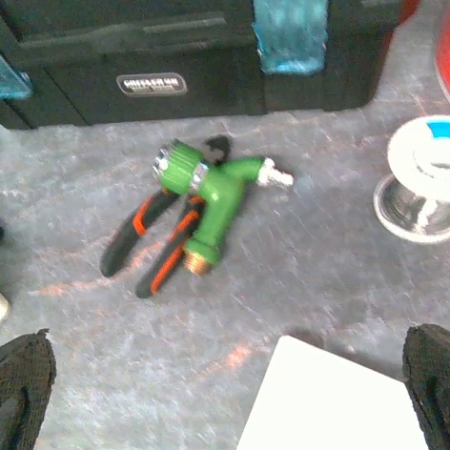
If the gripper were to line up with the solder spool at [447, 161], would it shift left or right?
right

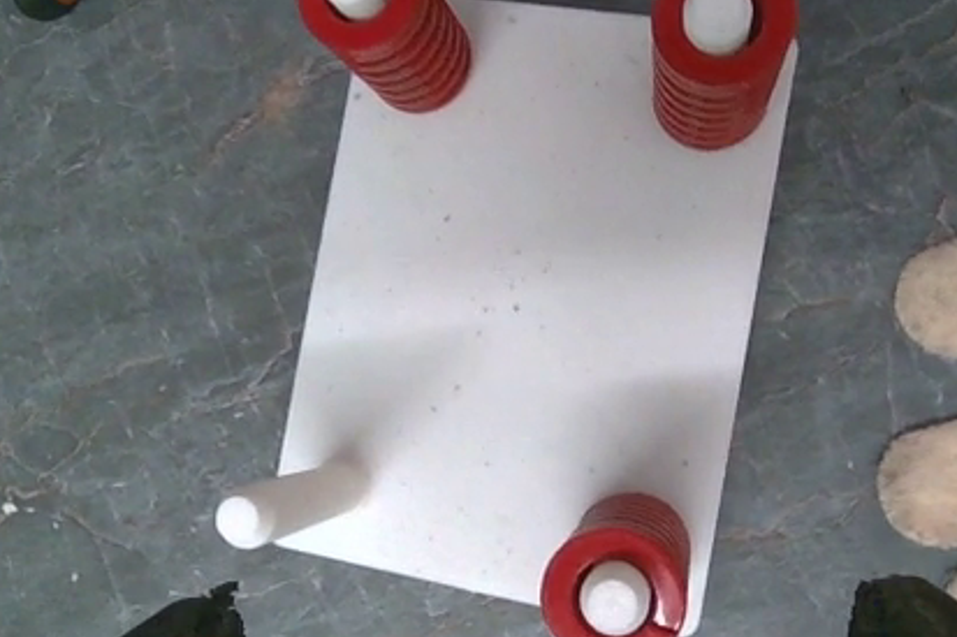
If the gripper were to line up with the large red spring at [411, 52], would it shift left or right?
left

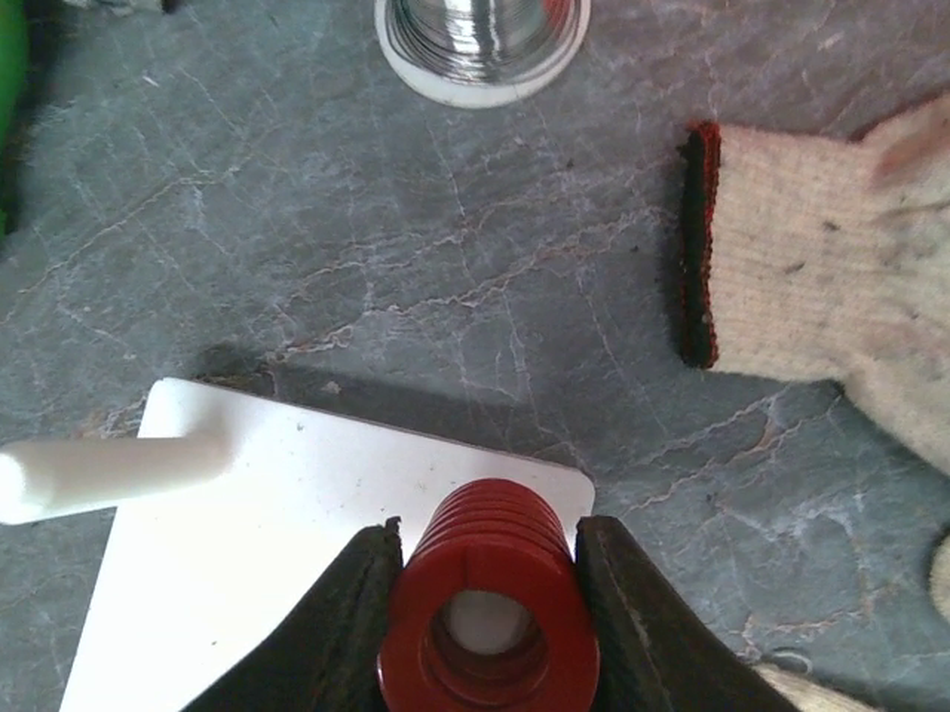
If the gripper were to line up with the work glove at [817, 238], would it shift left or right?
right

